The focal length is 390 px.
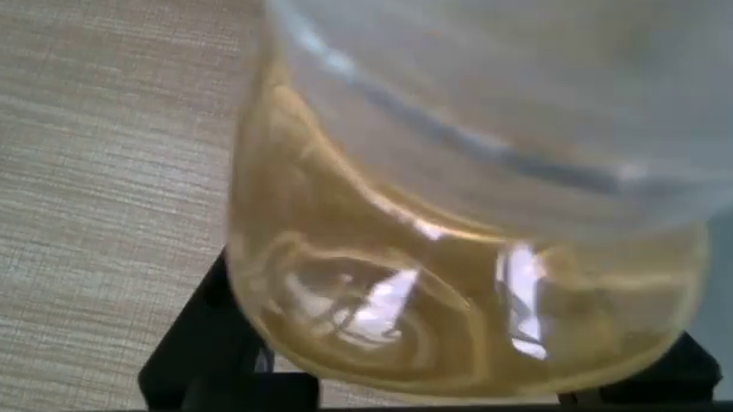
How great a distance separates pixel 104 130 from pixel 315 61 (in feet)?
0.396

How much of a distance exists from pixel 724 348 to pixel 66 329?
0.314 m

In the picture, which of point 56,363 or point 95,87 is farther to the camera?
point 95,87

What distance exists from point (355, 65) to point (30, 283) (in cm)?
19.6

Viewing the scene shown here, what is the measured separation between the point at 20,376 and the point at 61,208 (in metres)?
0.079

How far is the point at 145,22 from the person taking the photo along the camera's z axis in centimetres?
23.3

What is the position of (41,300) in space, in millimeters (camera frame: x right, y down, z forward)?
(-155, 45, 184)

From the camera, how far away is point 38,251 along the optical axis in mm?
191

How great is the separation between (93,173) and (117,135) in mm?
24

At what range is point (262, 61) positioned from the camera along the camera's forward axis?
0.223 metres

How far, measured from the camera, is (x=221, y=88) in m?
0.221

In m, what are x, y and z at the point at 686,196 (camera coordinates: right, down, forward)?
(0.164, -0.005, 0.201)

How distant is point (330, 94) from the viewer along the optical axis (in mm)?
210

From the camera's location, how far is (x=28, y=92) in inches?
8.46

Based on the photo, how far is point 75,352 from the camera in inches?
7.03

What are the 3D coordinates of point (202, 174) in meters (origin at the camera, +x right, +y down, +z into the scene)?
(-0.087, -0.017, 0.206)

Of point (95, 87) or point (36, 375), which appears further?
point (95, 87)

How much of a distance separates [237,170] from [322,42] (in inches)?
3.40

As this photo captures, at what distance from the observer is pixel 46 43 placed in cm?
22.4

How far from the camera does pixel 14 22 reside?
0.227 meters
